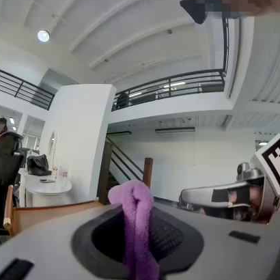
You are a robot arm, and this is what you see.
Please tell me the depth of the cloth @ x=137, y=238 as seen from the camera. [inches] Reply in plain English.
The estimated depth of the cloth @ x=137, y=238 from the camera is 2.8 inches.
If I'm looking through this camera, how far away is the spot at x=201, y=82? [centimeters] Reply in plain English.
In camera coordinates, the spot at x=201, y=82 has a depth of 250.8 centimeters.
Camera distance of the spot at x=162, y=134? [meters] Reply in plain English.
The z-distance from the camera to the spot at x=162, y=134 is 3.737 meters.
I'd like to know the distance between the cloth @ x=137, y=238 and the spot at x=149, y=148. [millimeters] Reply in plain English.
Straight-line distance, the cloth @ x=137, y=238 to the spot at x=149, y=148: 3745 millimeters.
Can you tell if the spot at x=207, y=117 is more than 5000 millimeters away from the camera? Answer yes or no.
No.
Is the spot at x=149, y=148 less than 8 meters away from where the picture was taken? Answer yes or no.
Yes.
